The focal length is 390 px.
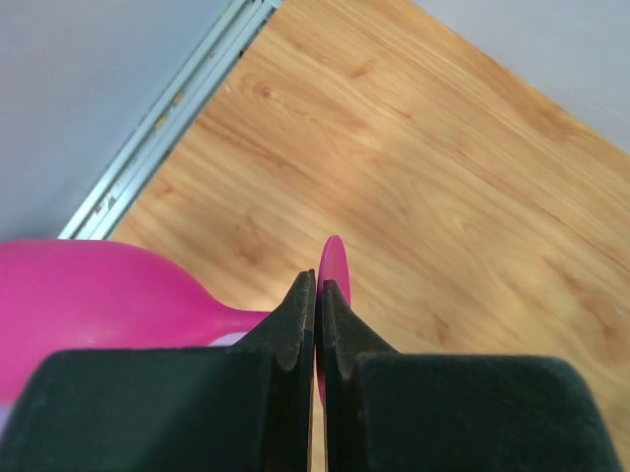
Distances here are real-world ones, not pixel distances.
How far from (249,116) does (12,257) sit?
0.735ft

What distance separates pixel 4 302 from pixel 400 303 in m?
0.277

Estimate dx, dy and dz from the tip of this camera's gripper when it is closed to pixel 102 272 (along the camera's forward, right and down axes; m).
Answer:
(0.020, -0.096, -0.004)

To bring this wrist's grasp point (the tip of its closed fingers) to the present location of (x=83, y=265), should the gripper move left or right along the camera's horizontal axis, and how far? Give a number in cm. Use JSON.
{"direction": "left", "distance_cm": 10.6}

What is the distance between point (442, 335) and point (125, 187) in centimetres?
32.7

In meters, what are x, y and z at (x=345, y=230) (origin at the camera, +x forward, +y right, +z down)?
(0.345, 0.021, -0.008)

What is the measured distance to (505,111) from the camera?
360mm

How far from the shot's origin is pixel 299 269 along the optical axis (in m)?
0.341

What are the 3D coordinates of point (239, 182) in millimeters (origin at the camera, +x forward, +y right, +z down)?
(342, -72, -51)

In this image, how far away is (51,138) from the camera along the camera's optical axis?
0.290 metres

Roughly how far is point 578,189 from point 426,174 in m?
0.147

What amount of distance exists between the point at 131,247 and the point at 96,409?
17.4cm

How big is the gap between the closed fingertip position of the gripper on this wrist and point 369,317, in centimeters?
20.4

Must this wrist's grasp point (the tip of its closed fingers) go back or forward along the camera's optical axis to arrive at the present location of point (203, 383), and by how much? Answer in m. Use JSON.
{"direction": "back", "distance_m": 0.118}

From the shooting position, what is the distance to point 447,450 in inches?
1.13

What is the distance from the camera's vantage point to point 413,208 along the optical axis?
35.0 cm

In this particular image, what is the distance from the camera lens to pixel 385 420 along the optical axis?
30mm

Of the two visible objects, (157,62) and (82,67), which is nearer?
(82,67)

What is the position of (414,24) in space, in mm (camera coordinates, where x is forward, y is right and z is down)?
(361, 89, -204)

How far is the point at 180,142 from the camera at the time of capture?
341 mm

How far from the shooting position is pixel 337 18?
1.172ft

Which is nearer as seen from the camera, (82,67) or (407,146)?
(82,67)

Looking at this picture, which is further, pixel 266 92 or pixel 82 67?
pixel 266 92

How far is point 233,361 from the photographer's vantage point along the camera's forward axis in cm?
3.3
